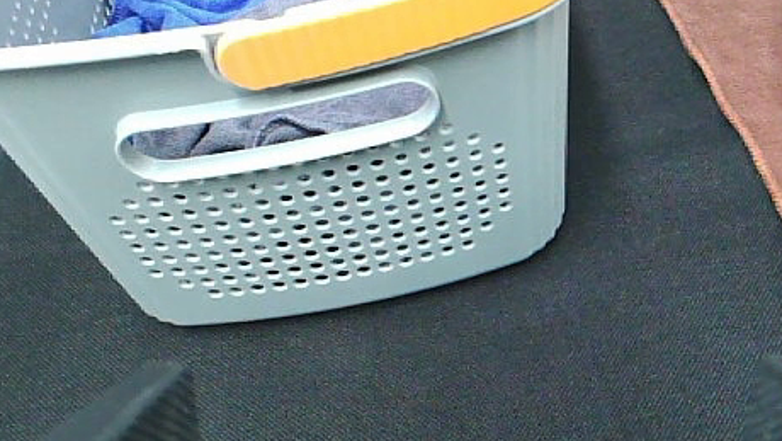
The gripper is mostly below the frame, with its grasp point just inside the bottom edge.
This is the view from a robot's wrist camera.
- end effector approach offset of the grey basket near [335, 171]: 9.0 in
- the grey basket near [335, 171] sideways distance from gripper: Left 2.1 in
